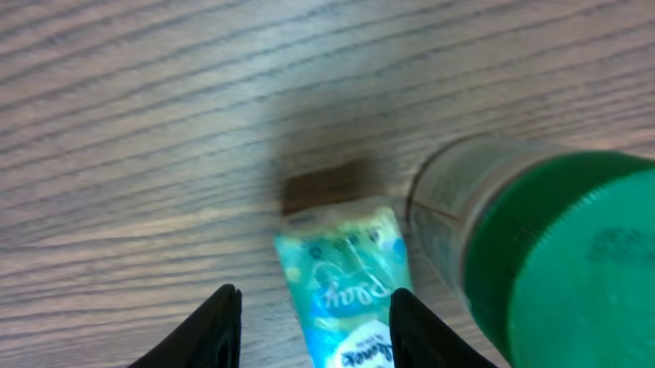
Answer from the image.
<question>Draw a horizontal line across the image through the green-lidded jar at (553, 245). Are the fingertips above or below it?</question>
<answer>Below</answer>
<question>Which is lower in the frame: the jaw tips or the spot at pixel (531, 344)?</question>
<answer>The spot at pixel (531, 344)</answer>
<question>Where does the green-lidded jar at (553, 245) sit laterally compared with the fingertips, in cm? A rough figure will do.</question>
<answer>Right: 5 centimeters</answer>
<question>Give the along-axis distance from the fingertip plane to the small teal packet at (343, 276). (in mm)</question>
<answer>18 millimeters</answer>
